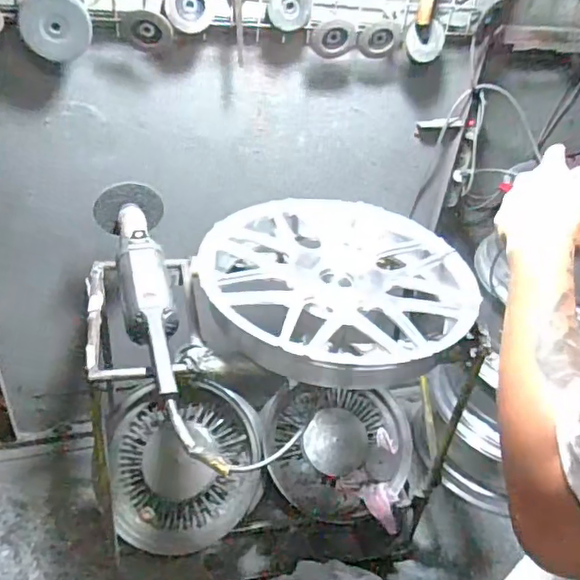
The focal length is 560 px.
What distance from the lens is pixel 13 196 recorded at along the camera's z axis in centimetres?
117.7

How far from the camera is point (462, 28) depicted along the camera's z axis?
1.150 metres

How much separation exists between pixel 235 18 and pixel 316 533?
111.9cm

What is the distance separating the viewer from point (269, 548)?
1.313 meters

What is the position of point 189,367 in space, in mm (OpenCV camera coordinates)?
(-160, 123, 897)

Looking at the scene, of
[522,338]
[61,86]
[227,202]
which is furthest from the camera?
[227,202]

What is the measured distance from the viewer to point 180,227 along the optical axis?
53.19 inches

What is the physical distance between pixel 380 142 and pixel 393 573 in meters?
1.015

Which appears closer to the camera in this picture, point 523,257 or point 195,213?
point 523,257

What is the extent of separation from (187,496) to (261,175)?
2.370 ft

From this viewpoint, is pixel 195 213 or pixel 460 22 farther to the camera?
pixel 195 213

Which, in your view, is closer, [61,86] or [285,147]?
[61,86]

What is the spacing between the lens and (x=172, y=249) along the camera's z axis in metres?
1.377

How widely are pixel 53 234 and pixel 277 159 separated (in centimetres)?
53.3

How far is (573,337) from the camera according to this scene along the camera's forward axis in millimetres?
423

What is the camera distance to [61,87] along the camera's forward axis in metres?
1.061

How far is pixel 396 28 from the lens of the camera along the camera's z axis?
1103 millimetres

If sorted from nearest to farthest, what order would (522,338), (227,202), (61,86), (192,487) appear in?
1. (522,338)
2. (61,86)
3. (192,487)
4. (227,202)

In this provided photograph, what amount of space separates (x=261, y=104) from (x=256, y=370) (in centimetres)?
57.0

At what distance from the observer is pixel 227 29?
1043 mm

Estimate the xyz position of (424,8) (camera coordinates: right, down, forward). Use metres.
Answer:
(0.256, -0.535, 1.073)

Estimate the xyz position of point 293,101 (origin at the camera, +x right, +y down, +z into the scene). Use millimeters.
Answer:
(7, -399, 1196)

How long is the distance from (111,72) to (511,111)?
0.887 metres
